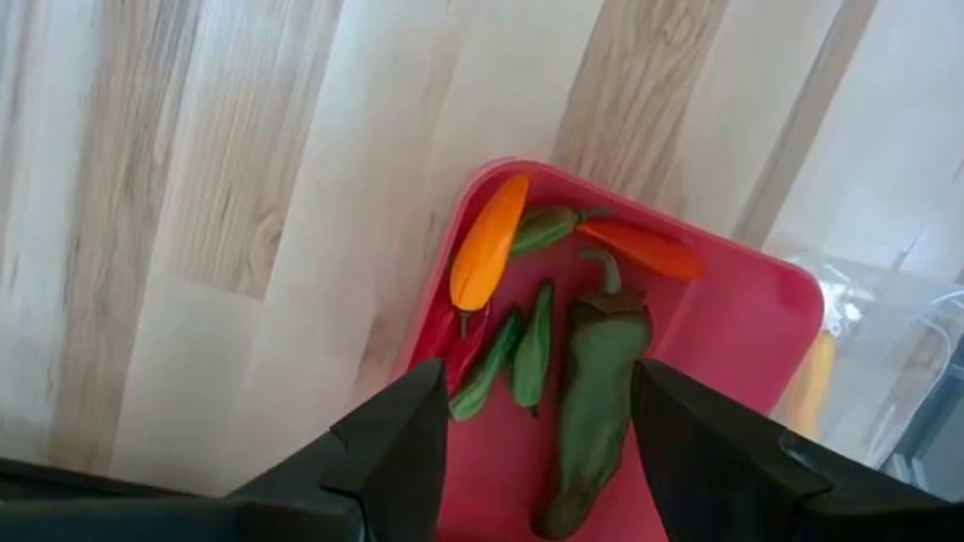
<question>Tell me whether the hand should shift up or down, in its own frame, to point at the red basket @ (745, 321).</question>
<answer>down</answer>
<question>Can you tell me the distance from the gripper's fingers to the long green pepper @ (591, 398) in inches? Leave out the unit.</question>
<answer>4.6</answer>
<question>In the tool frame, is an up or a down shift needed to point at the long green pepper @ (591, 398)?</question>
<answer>down</answer>
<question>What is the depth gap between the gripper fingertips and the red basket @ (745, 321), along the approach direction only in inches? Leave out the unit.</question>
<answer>3.9</answer>
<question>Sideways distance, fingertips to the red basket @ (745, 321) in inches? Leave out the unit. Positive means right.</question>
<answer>3.4</answer>
